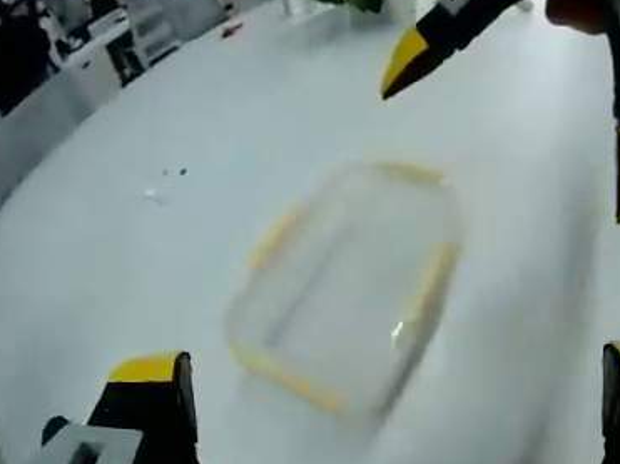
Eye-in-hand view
1. Do you think the white desk at (x=122, y=239) or pixel (x=512, y=196) is closer to the camera?
(1) pixel (x=512, y=196) (2) the white desk at (x=122, y=239)
1
2. is pixel (x=542, y=0) nearer to camera compared to pixel (x=343, y=199)
(1) Yes (2) No
2
3. Please report the distance between the lens and pixel (x=216, y=14).
(1) 1009.7 cm (2) 470.8 cm (3) 219.5 cm
3
4. Which has the larger depth value, pixel (x=336, y=419) or pixel (x=577, y=209)?
(1) pixel (x=336, y=419) (2) pixel (x=577, y=209)
2
5. Work out how far pixel (x=395, y=192) is from the camera's viewpoint.
(1) 34.7 cm (2) 11.9 cm (3) 20.3 cm
1
6. Taking depth into account, what's the distance between pixel (x=216, y=14) and the white desk at (x=122, y=239)?
(1) 147.6 cm (2) 241.5 cm
2
7. Report the point-to-point distance between pixel (x=542, y=0) and pixel (x=336, y=419).
(1) 35.1 cm (2) 186.0 cm (3) 61.2 cm (4) 106.7 cm
4
8. For the log: distance between pixel (x=577, y=209) and pixel (x=343, y=199)?
(1) 50.1 cm (2) 106.5 cm (3) 23.6 cm
3
